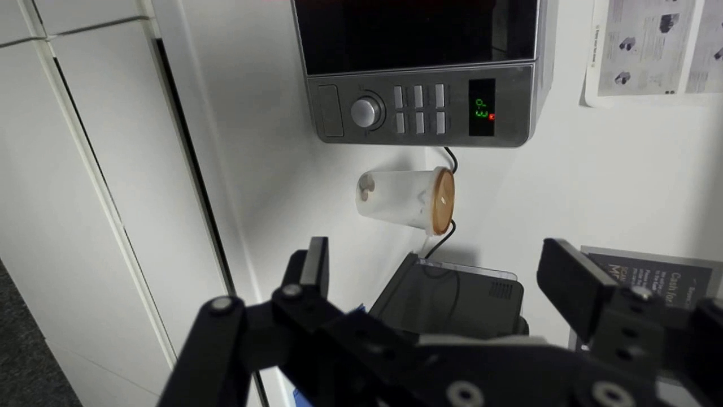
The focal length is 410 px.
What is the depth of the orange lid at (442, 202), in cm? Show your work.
Physical size ~ 9.0 cm
Edge pixels: (440, 234), (445, 168)
Apparent size = sqrt((445 - 440)**2 + (234 - 168)**2) = 66 px
Depth = focal length * physical size / apparent size = 410 * 9.0 / 66 = 55.9 cm
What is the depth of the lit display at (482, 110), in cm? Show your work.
Physical size ~ 5.2 cm
Edge pixels: (482, 78), (482, 136)
Apparent size = 136 - 78 = 58 px
Depth = focal length * physical size / apparent size = 410 * 5.2 / 58 = 36.8 cm
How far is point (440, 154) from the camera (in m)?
0.860
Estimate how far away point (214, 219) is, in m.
0.450
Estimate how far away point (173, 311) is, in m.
0.569
